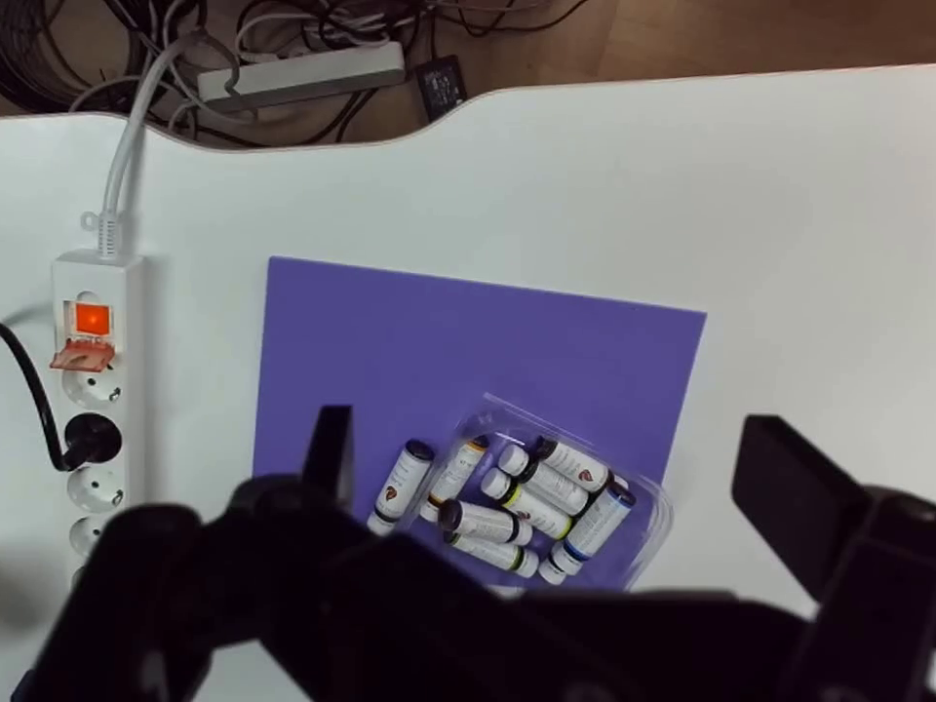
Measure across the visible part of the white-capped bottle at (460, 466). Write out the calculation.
Actual size: about 8.0 cm
Edge pixels: (425, 518), (482, 435)
Apparent size = sqrt((482 - 425)^2 + (518 - 435)^2) = 101 px
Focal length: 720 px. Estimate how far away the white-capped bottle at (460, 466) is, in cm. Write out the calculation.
Distance = focal length * actual size / apparent size = 720 * 8.0 / 101 = 57.0 cm
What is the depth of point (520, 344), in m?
0.535
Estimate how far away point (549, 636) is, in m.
0.078
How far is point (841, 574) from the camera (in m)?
0.092
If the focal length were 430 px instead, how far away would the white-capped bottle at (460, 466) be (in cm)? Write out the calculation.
Distance = focal length * actual size / apparent size = 430 * 8.0 / 101 = 34.1 cm
